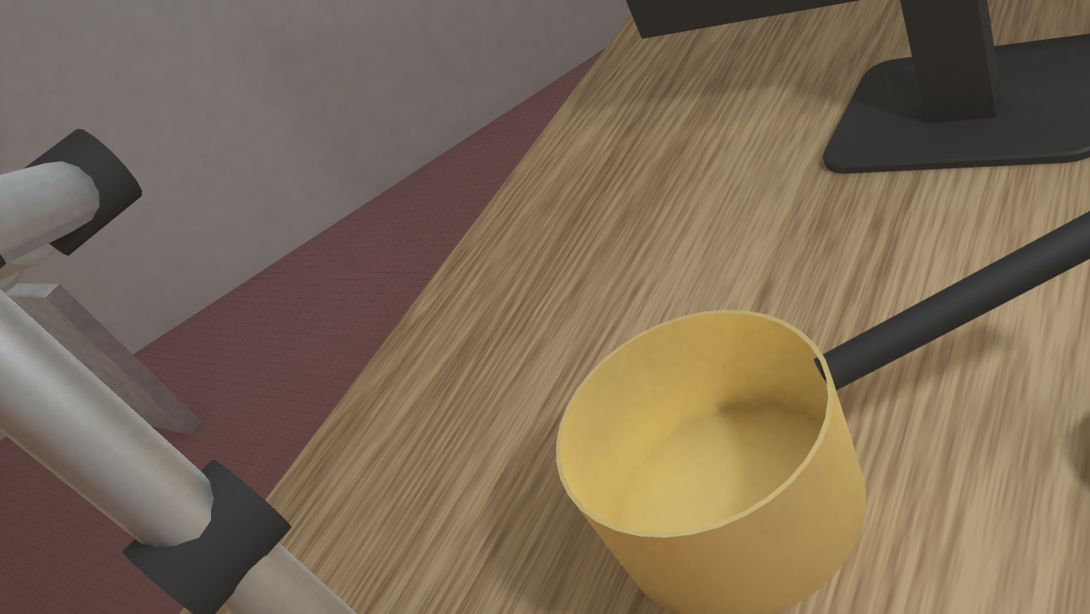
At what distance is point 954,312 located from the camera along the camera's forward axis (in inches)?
18.30

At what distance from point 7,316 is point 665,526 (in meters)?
0.40

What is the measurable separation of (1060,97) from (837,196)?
0.19 meters

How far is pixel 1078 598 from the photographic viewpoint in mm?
433

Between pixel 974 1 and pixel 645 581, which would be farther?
pixel 974 1

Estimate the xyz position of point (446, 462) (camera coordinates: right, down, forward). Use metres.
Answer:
(-0.082, 0.130, 0.718)

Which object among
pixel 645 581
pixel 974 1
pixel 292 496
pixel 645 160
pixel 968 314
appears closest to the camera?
pixel 968 314

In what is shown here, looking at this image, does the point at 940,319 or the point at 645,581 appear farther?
the point at 645,581

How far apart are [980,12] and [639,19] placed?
0.31m

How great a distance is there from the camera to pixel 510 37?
10.983 feet

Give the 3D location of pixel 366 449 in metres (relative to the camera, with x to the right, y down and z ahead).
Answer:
(-0.162, 0.129, 0.779)

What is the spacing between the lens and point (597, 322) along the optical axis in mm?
765

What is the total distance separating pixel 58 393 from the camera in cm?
38.0

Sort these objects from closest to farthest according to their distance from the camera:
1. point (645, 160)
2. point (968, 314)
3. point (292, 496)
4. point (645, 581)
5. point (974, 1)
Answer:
point (968, 314) < point (645, 581) < point (974, 1) < point (292, 496) < point (645, 160)

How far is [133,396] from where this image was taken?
106.10 inches

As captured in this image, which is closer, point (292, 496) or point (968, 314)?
point (968, 314)

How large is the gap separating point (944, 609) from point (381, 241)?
2.81 meters

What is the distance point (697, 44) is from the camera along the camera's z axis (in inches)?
42.59

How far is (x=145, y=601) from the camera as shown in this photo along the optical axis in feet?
7.27

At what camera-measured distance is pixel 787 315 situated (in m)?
0.67

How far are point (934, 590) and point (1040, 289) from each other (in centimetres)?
23.5

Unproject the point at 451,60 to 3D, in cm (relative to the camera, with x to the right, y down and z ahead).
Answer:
(-35.7, -94.6, 330.5)

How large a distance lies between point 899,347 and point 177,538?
15.44 inches
